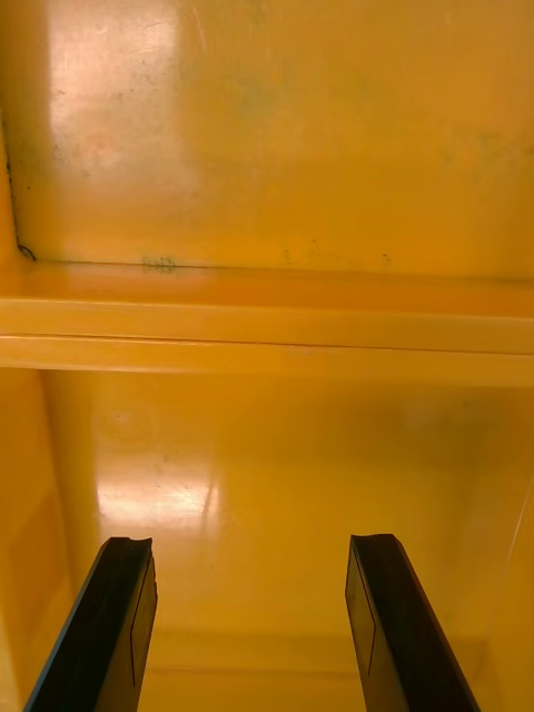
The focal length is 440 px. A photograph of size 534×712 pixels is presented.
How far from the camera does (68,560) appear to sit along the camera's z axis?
29.9 cm

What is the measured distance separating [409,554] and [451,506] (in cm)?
4.5

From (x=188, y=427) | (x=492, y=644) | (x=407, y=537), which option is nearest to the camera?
(x=188, y=427)

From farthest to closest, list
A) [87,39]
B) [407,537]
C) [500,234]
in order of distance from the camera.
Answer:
1. [407,537]
2. [500,234]
3. [87,39]

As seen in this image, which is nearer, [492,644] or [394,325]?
[394,325]

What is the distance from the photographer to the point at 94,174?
0.713 ft

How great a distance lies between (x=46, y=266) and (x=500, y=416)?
0.27 metres

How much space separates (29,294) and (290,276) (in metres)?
0.12

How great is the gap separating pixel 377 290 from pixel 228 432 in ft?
0.40

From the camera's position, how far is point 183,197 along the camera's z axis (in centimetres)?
22.1

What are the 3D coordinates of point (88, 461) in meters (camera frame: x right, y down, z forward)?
(-0.105, 0.072, 0.272)

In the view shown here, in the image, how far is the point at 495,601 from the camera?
0.31m

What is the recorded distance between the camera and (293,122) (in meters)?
0.21

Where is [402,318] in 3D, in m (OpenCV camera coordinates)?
(0.058, -0.011, 0.173)

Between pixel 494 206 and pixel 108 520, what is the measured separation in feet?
0.96

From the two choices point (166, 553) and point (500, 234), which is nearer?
point (500, 234)

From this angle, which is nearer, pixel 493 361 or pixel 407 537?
pixel 493 361

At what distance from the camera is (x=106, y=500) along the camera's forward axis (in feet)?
0.92

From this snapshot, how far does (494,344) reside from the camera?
17.5 centimetres

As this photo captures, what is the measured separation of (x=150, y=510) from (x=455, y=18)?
1.023 feet

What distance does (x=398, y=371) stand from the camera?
0.18 m

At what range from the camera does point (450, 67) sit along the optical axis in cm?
20.0

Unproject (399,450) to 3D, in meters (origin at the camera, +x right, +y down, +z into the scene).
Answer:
(0.088, 0.064, 0.266)
